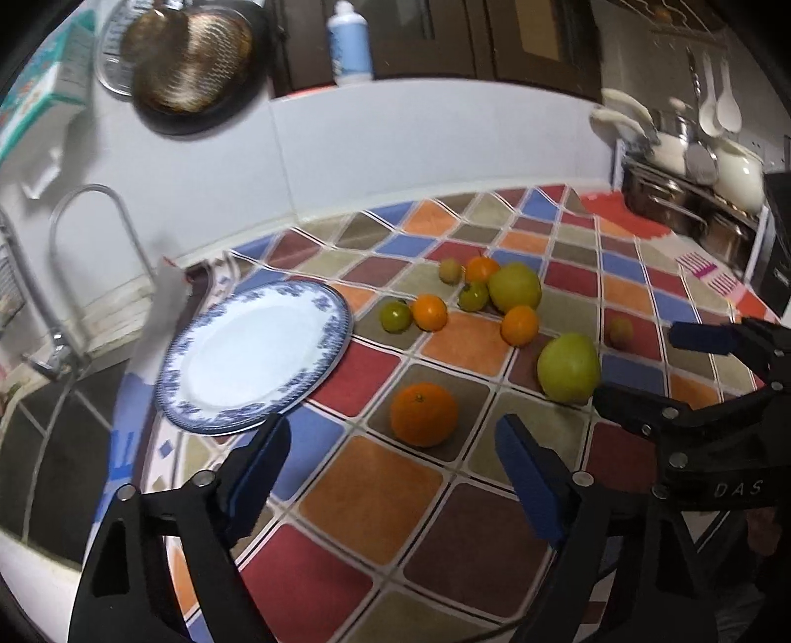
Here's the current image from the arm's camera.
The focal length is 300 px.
1. If the camera image were flipped horizontally, on which side of the green apple near x=569, y=367 would the big orange near x=424, y=413 appear, right or left?
Right
2. To line the green apple near x=569, y=367 up vertically with the big orange near x=424, y=413 in the picture, must the green apple near x=569, y=367 slide to the left?
Yes
